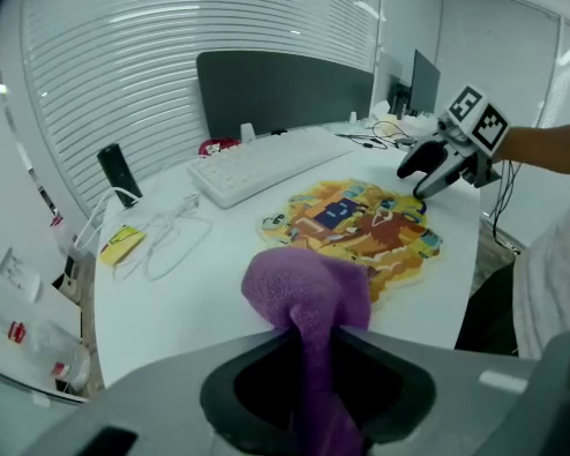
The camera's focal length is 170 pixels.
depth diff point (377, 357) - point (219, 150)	-32.3 centimeters.
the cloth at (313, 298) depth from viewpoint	9.6 centimeters.
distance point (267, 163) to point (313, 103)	45.8 centimeters.
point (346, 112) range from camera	67.6 centimeters.
